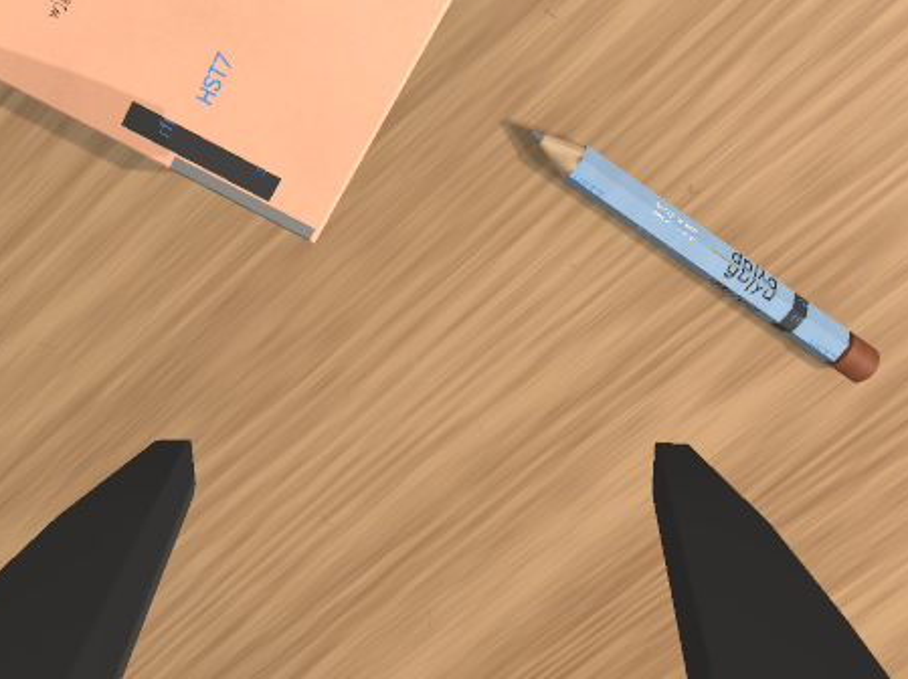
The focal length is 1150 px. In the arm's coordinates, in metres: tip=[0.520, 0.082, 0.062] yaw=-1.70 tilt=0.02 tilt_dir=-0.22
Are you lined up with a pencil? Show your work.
Pencil: at (710, 257)
Where the gripper would land: (454, 185)
Error right in the picture ≈ 0.057 m
Error up in the picture ≈ -0.014 m
Picture right, in the arm's axes = (cos(yaw), sin(yaw)) = (cos(-1.70), sin(-1.70)) = (-0.129, -0.992)
Picture up, in the arm's axes = (-sin(yaw), cos(yaw)) = (0.992, -0.129)
Move = error right × picture right + error up × picture up = 0.057 × (-0.129, -0.992) + (-0.014) × (0.992, -0.129) = (-0.021, -0.055) m
Target = tip + move = (0.520, 0.082) + (-0.021, -0.055) = (0.499, 0.027) m
Distance to move = √((-0.021)² + (-0.055)²) = 0.059 m
Lined up (within 0.02 m)? 0.059 ≥ 0.02, so no
